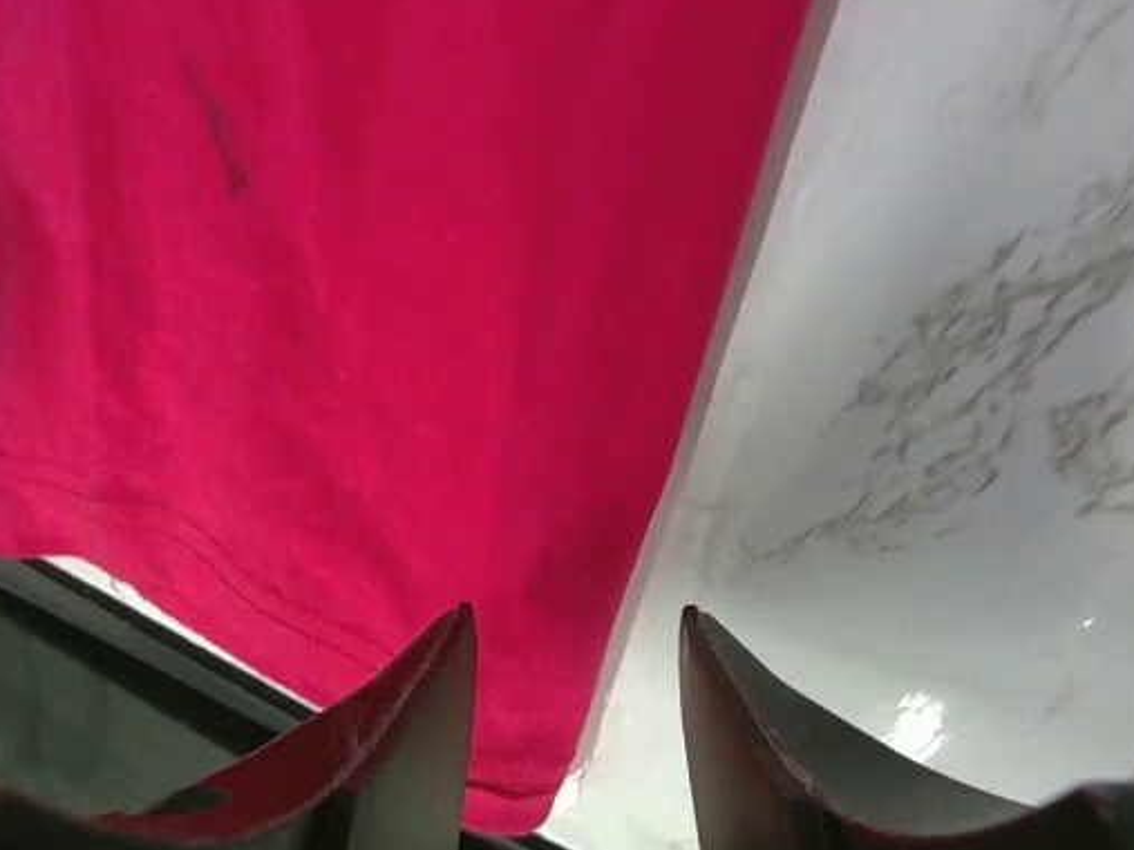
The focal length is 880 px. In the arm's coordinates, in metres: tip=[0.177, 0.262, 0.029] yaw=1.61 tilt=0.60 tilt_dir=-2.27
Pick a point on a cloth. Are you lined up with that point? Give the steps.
Cloth: at (314, 280)
Going straight down, the gripper lands at: (617, 586)
Error right in the image ~ -0.061 m
Error up in the image ~ 0.051 m
Image right, in the arm's axes = (cos(yaw), sin(yaw)) = (cos(1.61), sin(1.61)) = (-0.039, 0.999)
Image up, in the arm's axes = (-sin(yaw), cos(yaw)) = (-0.999, -0.039)
Move = error right * image right + error up * image up = -0.061 * (-0.039, 0.999) + 0.051 * (-0.999, -0.039) = (-0.049, -0.063) m
Goal = tip + move = (0.177, 0.262) + (-0.049, -0.063) = (0.128, 0.199) m
Length of the move = sqrt((-0.049)**2 + (-0.063)**2) = 0.080 m
Lined up (within 0.02 m)? 0.080 >= 0.02, so no
